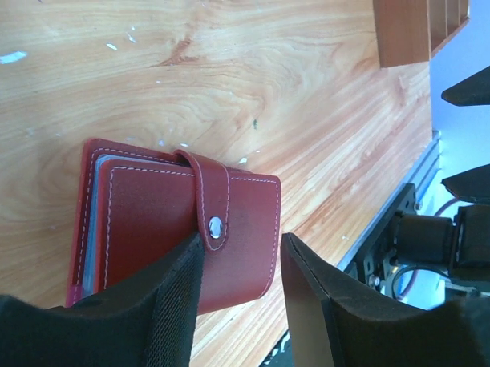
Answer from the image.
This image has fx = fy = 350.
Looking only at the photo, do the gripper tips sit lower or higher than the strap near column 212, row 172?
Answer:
lower
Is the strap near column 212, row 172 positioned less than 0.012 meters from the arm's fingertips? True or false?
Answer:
false
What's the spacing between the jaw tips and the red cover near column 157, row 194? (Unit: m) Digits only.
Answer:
0.042
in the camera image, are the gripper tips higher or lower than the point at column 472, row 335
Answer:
higher
